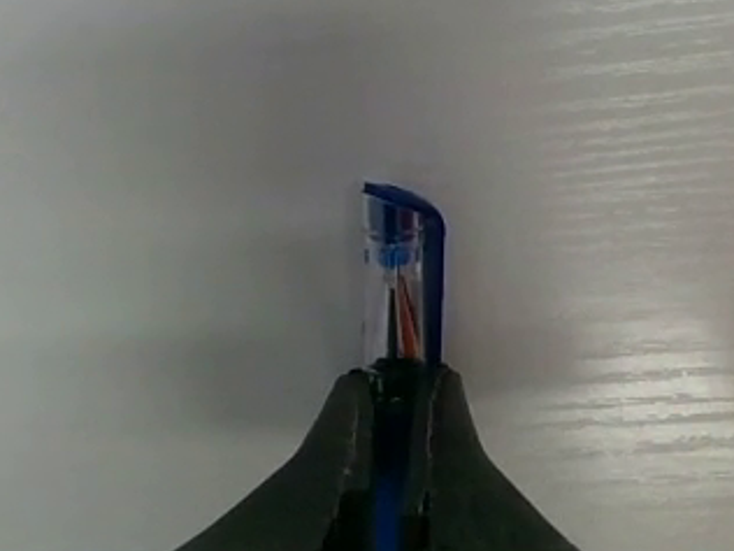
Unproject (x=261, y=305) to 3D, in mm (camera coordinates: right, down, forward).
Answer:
(-17, 5, 152)

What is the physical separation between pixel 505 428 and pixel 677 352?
0.03 meters

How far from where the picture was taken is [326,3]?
135 millimetres

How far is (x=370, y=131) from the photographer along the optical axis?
0.14 meters

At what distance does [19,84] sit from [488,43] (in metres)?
0.07

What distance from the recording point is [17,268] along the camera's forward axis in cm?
15.3

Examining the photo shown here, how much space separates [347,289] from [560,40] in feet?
0.17

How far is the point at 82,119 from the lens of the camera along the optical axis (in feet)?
0.47

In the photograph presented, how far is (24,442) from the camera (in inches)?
6.44

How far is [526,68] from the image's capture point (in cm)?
13.6

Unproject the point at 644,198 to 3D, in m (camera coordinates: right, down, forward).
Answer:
(0.043, -0.012, 0.141)

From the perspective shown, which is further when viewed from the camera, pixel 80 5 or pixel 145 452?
pixel 145 452

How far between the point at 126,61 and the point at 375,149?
39 mm

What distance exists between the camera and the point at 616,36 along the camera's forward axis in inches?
5.25

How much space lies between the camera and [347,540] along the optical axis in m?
0.08

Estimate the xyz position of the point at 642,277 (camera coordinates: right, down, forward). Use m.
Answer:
(0.044, 0.000, 0.145)

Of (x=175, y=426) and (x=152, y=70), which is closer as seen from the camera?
(x=152, y=70)

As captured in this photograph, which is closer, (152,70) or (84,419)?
(152,70)

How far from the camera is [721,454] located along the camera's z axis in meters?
0.15

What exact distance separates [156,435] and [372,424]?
0.06 m

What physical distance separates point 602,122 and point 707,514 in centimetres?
7.4
